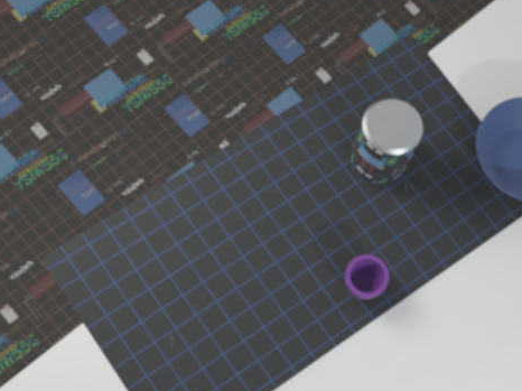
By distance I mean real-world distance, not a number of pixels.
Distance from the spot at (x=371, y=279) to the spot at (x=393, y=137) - 7.3in
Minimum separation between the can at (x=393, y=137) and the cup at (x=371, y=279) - 4.3in
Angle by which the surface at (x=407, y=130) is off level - 0 degrees
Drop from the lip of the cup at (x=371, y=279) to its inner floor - 1.5in
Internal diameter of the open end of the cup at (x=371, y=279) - 1.7in
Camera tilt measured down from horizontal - 70 degrees
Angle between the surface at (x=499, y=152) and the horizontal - 1 degree
